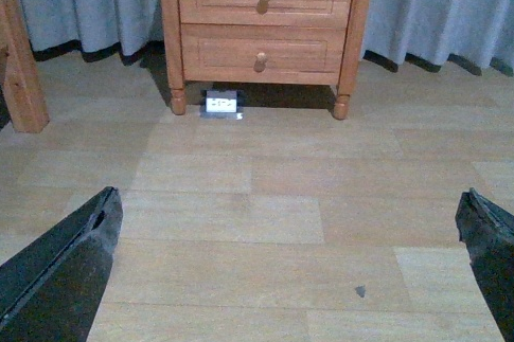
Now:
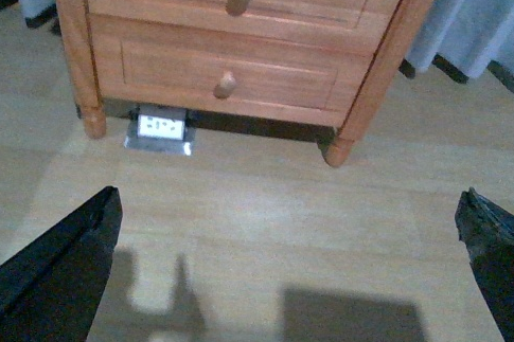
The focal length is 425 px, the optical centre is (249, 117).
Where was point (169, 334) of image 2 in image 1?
out of view
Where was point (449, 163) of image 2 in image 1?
hidden
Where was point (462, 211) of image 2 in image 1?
on the gripper
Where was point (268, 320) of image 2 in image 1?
out of view
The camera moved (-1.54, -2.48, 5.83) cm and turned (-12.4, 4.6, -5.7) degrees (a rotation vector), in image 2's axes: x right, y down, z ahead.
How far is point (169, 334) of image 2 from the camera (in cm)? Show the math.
Match in image 1: out of view, so can't triangulate
Depth ≈ 51.2 cm
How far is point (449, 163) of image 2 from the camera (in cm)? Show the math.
Match in image 1: hidden, so can't triangulate
Depth ≈ 77.4 cm
